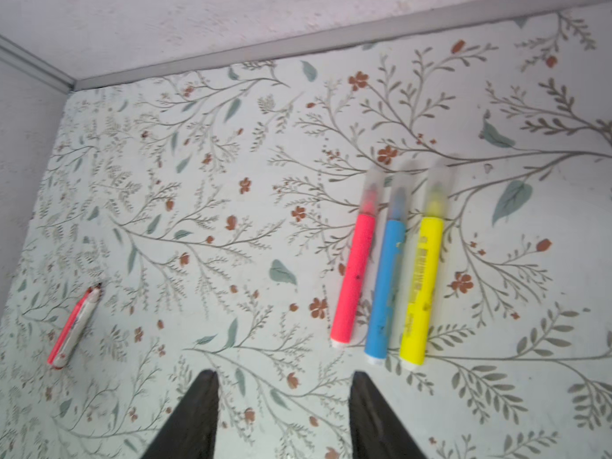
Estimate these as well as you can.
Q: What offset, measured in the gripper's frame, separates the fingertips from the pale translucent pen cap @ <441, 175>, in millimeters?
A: right: 120 mm, then up: 15 mm, then forward: 149 mm
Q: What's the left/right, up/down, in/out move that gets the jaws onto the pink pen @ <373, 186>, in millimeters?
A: right: 74 mm, then up: 3 mm, then forward: 160 mm
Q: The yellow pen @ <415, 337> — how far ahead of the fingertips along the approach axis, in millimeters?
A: around 81 mm
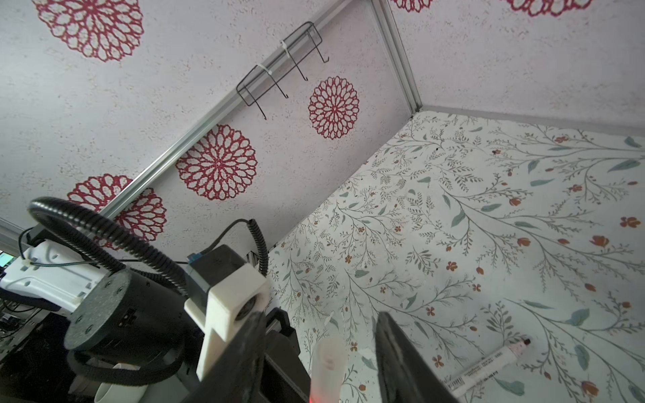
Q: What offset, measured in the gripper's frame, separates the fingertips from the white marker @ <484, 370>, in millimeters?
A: right: 199 mm, then down: 208 mm, then forward: 88 mm
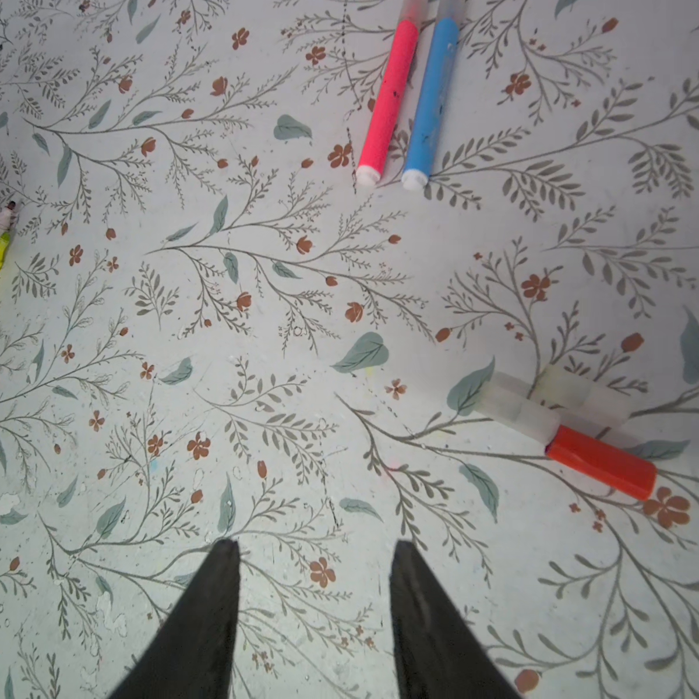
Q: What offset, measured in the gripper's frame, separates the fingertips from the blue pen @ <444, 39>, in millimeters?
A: right: 81 mm, then up: 133 mm, then forward: 221 mm
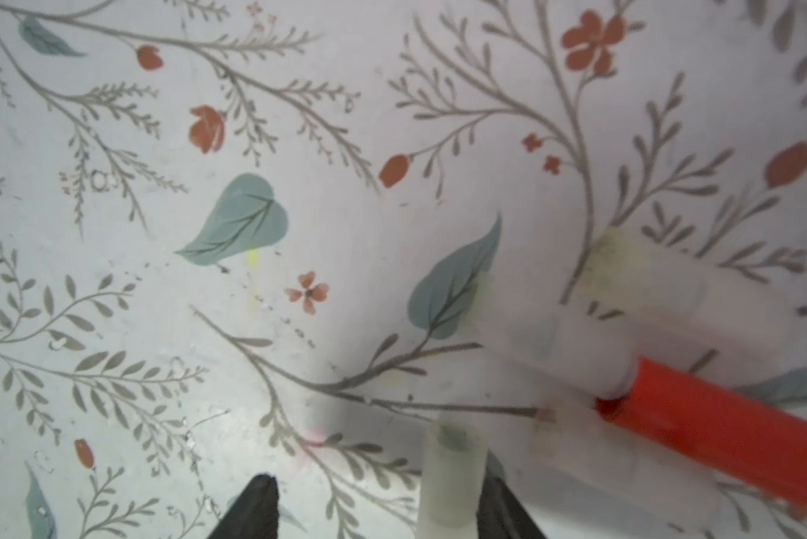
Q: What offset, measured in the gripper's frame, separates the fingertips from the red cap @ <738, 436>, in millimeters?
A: right: 74 mm, then up: 23 mm, then back: 5 mm
